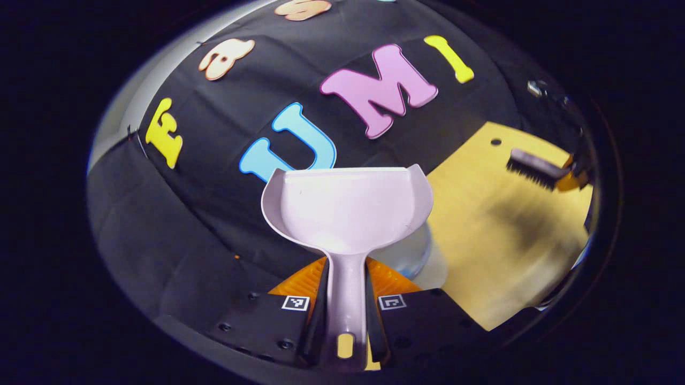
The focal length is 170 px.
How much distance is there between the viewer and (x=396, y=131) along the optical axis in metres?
0.408

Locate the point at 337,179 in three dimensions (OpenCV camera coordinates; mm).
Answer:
(-5, -19, 189)

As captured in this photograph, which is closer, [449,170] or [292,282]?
[292,282]

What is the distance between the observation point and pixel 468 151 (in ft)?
1.220

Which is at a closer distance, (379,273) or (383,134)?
(379,273)

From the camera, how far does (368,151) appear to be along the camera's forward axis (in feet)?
1.470

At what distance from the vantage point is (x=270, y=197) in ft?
0.576

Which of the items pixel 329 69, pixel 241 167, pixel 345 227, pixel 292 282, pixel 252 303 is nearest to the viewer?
pixel 252 303

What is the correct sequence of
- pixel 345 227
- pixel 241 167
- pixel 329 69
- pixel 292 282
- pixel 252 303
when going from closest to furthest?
pixel 252 303
pixel 292 282
pixel 345 227
pixel 329 69
pixel 241 167

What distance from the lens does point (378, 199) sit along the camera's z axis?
0.573ft

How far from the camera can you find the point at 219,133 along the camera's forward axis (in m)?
0.334

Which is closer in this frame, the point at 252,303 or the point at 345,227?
the point at 252,303

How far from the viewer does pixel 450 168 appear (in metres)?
0.392

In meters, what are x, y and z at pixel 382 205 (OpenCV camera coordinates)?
(0.042, 0.011, 0.171)

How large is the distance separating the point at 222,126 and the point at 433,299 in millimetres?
512

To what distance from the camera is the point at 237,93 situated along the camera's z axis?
28.5 centimetres

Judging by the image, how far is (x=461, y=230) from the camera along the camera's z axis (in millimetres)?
267

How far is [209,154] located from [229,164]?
0.243 ft

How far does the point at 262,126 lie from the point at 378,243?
1.294ft

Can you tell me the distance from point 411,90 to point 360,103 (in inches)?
5.92

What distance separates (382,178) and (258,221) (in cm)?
47.7

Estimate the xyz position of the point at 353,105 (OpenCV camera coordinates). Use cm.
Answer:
(2.8, -24.7, 35.9)

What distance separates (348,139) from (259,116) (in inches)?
9.40
